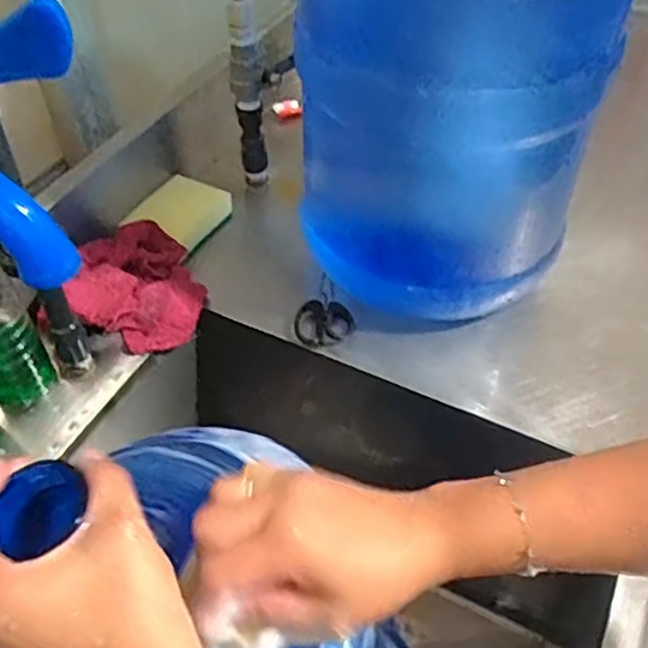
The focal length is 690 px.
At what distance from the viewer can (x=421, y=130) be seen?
19.72 inches

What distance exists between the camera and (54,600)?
0.287 m

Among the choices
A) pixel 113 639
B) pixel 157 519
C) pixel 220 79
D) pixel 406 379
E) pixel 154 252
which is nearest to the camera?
pixel 113 639

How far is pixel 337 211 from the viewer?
644 mm

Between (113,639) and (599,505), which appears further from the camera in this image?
(599,505)

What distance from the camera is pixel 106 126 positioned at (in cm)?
78.8

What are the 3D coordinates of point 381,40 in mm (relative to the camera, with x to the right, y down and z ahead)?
(38, -187, 456)

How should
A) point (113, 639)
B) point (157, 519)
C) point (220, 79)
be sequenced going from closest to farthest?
point (113, 639) → point (157, 519) → point (220, 79)

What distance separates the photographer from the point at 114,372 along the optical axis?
2.078ft

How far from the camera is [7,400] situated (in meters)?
0.592

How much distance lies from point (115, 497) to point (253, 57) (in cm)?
51.8

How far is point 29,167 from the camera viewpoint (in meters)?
0.796

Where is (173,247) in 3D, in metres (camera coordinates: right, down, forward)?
(-0.149, -0.075, 0.682)

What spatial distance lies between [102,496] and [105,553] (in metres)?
0.026

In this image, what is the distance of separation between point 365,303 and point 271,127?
1.113 feet

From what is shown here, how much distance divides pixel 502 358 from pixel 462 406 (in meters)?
0.072

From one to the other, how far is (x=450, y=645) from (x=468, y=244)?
1.593 feet

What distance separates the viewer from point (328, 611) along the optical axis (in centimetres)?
33.1

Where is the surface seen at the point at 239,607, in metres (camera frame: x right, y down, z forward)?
(-0.041, 0.138, 0.336)

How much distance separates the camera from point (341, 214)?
2.111 ft

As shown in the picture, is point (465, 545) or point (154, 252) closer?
point (465, 545)

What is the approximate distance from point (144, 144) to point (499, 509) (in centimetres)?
60.5

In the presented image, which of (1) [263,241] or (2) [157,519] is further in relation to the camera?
(1) [263,241]
